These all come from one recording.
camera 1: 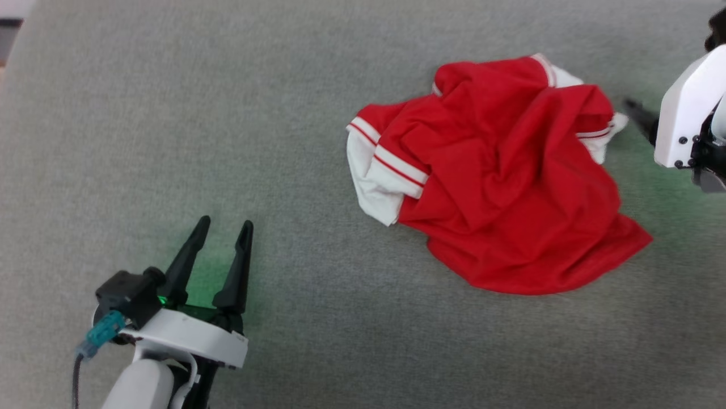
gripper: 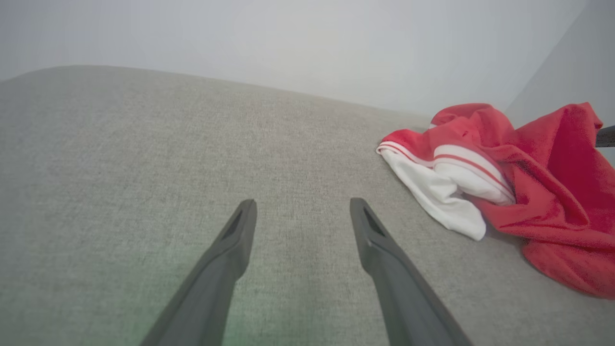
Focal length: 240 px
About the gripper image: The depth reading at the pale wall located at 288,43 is 488 millimeters.
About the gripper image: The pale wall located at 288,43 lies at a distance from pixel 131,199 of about 459 millimeters.
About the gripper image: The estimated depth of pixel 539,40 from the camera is 539 millimeters.
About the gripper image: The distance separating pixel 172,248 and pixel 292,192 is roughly 88 millimeters.
